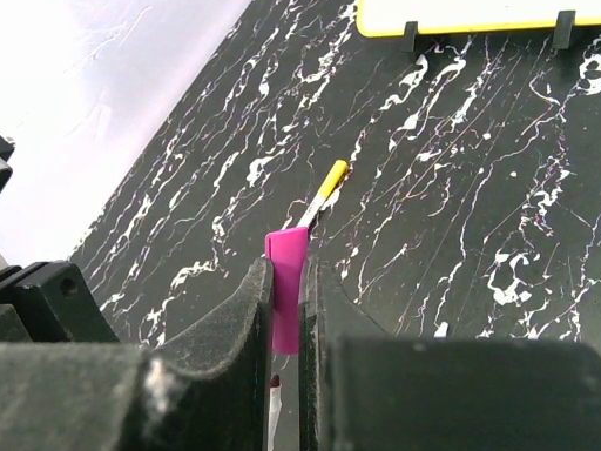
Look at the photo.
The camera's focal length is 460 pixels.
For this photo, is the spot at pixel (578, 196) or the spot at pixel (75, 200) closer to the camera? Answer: The spot at pixel (578, 196)
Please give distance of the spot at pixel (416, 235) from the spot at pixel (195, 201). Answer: 29.8 cm
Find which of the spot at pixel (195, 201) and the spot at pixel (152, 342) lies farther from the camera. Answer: The spot at pixel (195, 201)
